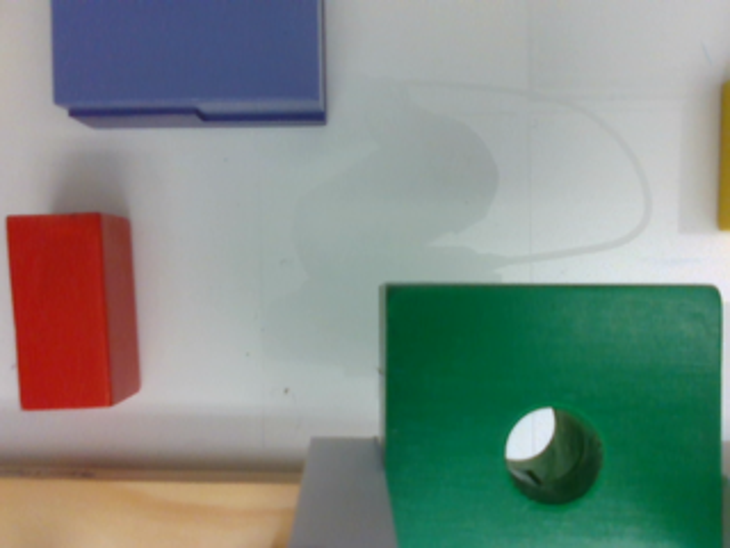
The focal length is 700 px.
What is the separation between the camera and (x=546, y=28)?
238mm

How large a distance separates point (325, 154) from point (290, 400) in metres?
0.086

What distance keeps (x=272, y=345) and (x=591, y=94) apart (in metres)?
0.138

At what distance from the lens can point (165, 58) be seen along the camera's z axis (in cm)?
21.1

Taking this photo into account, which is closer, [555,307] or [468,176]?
[555,307]

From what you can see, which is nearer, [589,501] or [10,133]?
[589,501]

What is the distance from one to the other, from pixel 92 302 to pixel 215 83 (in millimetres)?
76

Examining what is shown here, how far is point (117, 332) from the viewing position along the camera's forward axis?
223 mm

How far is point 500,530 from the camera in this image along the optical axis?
108 millimetres

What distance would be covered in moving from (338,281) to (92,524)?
0.111m

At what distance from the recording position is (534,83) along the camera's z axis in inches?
9.38

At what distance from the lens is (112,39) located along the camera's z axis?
0.690ft

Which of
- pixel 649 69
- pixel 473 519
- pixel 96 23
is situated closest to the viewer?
pixel 473 519

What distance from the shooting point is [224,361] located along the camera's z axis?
242 mm

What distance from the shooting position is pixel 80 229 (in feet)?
0.700

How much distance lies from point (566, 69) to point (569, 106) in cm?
1.2

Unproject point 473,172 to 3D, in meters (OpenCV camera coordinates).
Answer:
(0.037, -0.034, 0.239)

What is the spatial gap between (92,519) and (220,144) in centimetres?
12.9

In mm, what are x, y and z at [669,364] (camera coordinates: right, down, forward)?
(47, 14, 109)

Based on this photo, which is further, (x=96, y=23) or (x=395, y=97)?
(x=395, y=97)

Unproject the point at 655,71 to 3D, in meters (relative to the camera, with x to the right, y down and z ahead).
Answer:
(0.097, -0.067, 0.238)

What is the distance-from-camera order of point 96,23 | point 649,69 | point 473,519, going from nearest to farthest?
point 473,519, point 96,23, point 649,69

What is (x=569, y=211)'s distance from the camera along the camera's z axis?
0.786 feet
